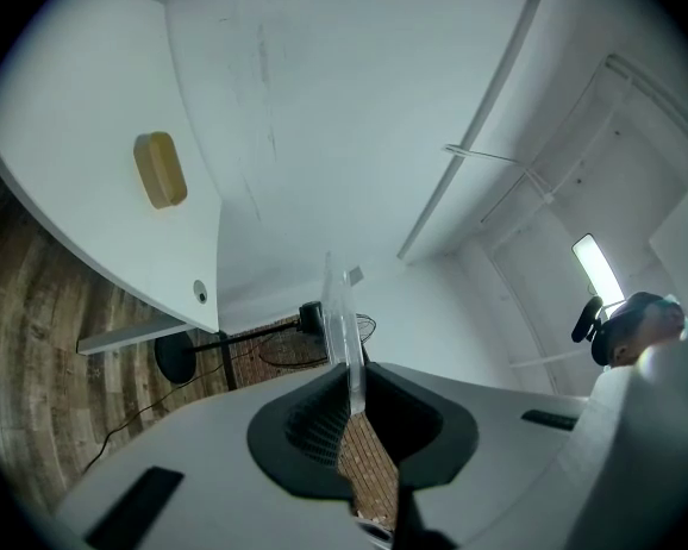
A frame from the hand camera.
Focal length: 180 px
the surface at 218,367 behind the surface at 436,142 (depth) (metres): 0.7
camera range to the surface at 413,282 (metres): 2.0
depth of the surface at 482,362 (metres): 1.6
